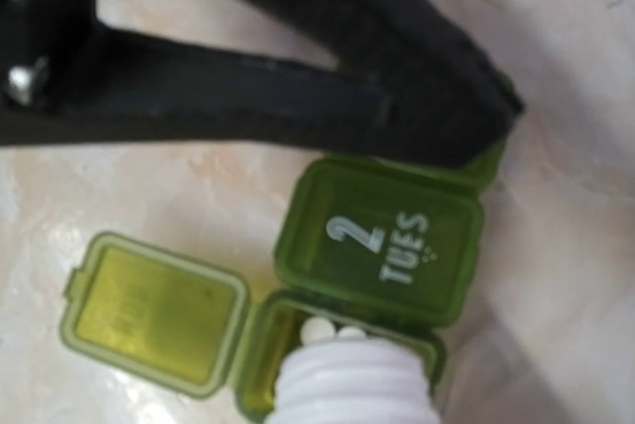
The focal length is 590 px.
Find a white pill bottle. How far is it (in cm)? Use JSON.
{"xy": [351, 394], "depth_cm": 8.7}
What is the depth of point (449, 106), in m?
0.072
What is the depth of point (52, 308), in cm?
14.8
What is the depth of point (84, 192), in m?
0.157
